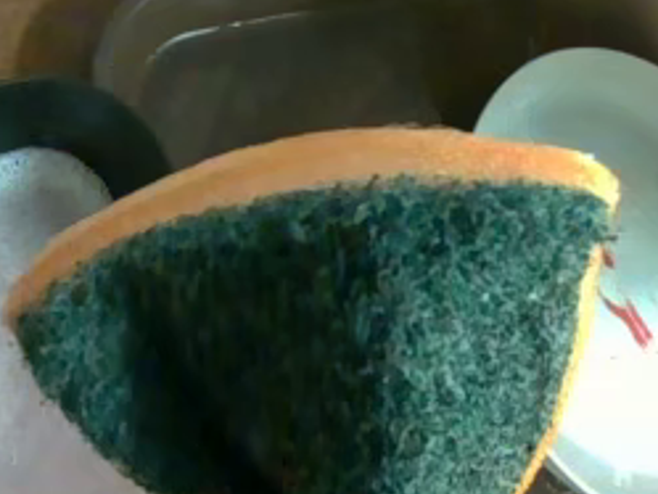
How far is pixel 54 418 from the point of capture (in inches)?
8.14

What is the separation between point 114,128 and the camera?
0.719 feet

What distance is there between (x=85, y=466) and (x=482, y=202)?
0.533 feet

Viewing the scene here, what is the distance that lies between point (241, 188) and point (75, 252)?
18 millimetres

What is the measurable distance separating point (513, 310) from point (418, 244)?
0.01 metres

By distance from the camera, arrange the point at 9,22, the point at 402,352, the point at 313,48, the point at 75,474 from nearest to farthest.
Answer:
1. the point at 402,352
2. the point at 75,474
3. the point at 9,22
4. the point at 313,48

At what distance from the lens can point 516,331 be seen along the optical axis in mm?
75

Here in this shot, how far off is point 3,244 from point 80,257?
14.7 centimetres

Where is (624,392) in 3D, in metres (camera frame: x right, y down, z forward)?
(0.109, 0.054, 0.308)

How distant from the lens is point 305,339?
0.07 metres

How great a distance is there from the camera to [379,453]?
0.237 feet

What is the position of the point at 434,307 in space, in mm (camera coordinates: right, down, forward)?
(9, 5, 72)

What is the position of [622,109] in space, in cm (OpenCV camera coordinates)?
(12.2, -5.7, 35.3)

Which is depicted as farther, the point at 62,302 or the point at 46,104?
the point at 46,104

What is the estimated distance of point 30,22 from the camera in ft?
0.83

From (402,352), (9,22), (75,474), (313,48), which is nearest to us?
(402,352)

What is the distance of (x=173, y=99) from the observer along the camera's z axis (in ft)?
0.87

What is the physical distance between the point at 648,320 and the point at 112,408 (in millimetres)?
285

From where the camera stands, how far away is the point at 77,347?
0.08 m

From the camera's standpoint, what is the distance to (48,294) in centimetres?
8.0

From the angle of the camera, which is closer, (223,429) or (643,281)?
(223,429)

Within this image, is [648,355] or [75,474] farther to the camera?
[648,355]
